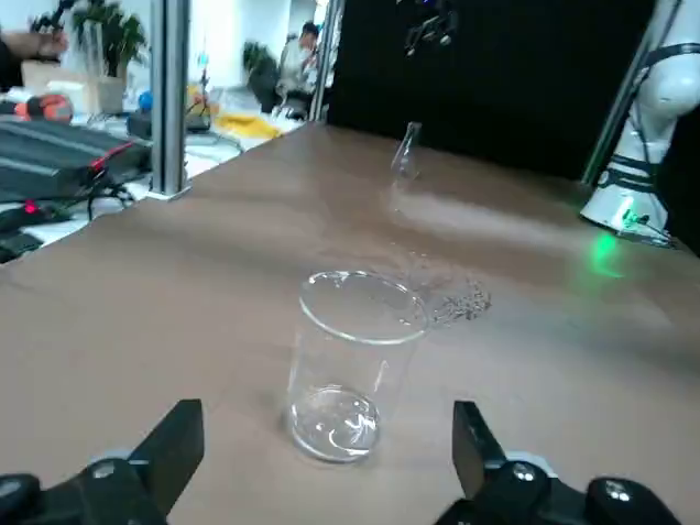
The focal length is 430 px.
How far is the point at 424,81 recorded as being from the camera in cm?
171.7

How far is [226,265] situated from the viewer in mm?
558

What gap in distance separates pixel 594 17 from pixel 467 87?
0.49 meters

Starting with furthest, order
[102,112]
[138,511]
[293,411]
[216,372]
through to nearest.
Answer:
[102,112] → [216,372] → [293,411] → [138,511]

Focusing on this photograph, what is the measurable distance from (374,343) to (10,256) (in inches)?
17.62

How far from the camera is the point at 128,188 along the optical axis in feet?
2.39

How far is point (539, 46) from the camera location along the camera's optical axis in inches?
63.40

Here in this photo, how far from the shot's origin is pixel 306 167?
3.595 feet

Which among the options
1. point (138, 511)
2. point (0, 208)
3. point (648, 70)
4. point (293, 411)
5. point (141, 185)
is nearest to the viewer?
point (138, 511)

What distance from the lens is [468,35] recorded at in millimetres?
1631

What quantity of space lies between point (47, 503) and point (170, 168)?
0.68 m

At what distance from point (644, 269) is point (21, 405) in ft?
3.37

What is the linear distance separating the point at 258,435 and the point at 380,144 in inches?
56.00

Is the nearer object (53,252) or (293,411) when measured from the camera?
(293,411)

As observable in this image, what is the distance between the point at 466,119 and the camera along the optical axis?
5.733 ft

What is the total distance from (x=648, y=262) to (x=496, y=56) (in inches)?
42.42

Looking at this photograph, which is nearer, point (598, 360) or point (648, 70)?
point (598, 360)

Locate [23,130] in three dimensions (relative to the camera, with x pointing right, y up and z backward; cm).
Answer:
(-56.5, 22.9, -73.9)

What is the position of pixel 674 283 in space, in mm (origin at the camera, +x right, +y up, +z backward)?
(635, -41, -825)

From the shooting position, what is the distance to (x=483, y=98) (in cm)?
170.8

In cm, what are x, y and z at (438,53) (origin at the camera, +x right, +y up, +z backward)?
(34.6, 81.9, -167.0)

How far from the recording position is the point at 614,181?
109.8 centimetres

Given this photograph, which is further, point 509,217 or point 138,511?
point 509,217
